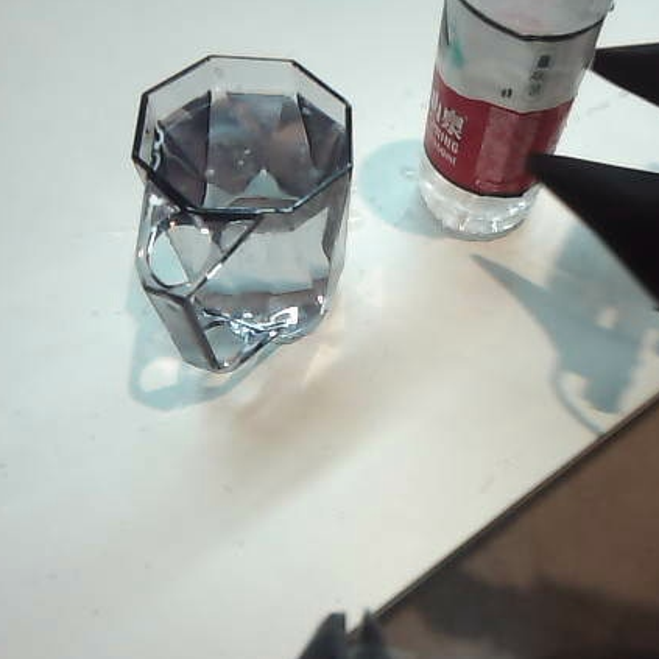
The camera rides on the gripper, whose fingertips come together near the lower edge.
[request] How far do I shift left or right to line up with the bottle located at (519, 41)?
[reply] right by 4.6cm
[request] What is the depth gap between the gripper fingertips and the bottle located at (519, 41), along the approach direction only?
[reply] 23.6cm
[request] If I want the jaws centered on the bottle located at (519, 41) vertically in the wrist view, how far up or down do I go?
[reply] up by 5.4cm
